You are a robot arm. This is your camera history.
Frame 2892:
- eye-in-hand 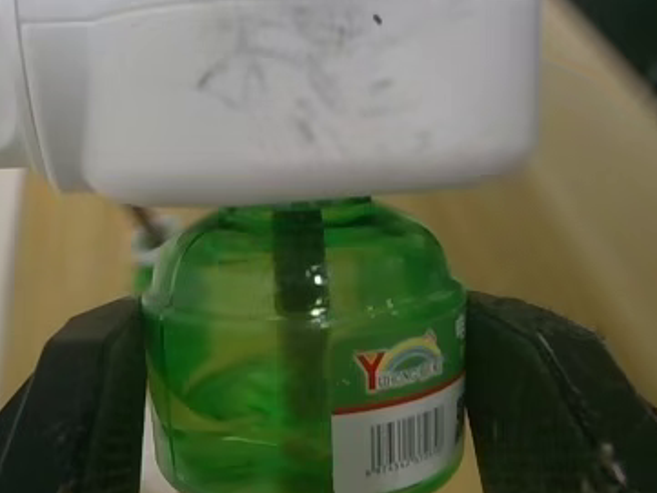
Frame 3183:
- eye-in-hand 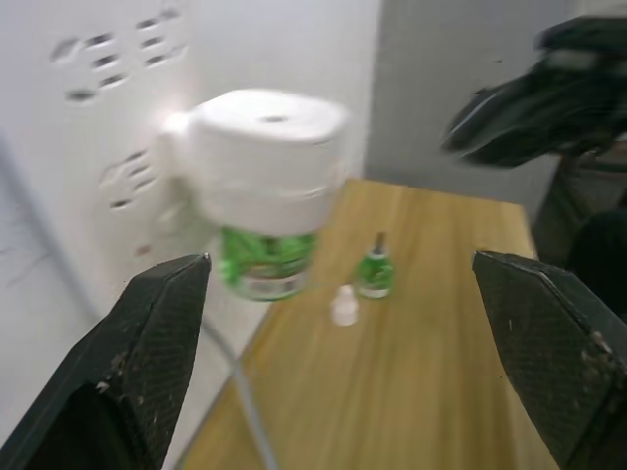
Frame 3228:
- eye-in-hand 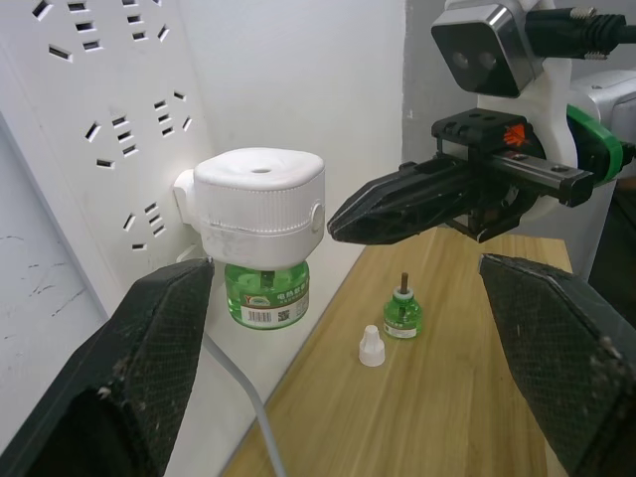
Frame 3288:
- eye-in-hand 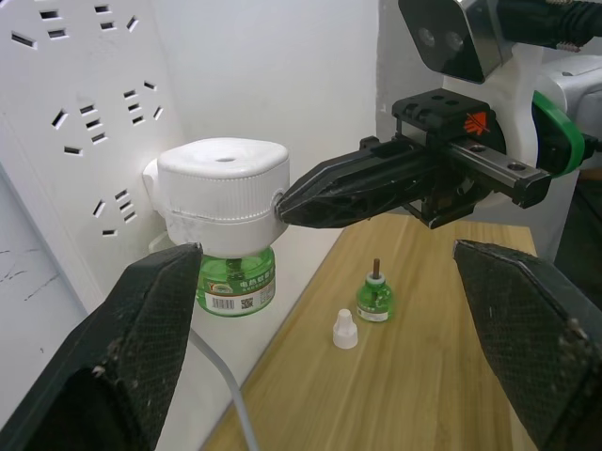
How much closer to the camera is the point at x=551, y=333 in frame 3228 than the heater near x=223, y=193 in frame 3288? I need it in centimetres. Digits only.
8.2
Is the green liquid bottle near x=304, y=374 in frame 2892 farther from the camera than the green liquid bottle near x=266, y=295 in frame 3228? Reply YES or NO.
NO
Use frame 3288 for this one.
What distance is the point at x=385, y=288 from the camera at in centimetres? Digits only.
41.2
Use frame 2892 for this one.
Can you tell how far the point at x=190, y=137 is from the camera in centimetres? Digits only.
6.9
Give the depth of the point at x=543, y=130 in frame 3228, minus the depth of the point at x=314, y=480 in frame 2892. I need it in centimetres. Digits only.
10.0
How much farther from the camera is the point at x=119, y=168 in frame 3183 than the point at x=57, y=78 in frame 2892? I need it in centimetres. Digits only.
8.2
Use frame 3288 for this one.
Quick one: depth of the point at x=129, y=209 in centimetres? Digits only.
19.2
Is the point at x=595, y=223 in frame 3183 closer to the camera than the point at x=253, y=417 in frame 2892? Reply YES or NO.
NO
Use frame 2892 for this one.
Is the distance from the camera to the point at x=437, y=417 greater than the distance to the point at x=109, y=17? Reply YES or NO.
YES
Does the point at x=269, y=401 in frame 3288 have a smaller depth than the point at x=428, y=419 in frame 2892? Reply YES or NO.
NO
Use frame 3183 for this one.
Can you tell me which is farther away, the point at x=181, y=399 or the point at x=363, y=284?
point at x=363, y=284
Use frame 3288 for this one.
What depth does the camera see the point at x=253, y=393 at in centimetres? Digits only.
34.5
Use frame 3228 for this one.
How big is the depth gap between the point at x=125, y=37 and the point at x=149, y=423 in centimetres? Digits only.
10.0
